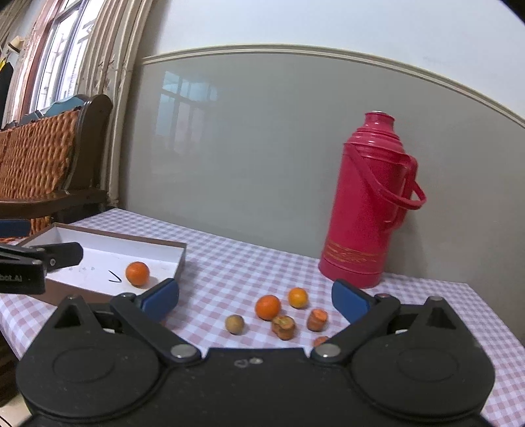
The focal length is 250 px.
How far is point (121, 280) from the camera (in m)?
0.371
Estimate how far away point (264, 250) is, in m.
0.620
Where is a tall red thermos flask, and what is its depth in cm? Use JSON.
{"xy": [364, 204], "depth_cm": 44.6}
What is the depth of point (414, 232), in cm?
55.6
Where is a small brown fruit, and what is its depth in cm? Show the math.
Pixel: (235, 324)
Edges: (224, 325), (245, 325)
Size in pixels = 245 − 224 = 21 px
Physical size ≈ 2.7 cm
Distance = focal length × physical size / size in pixels = 250 × 2.7 / 21 = 32.1 cm
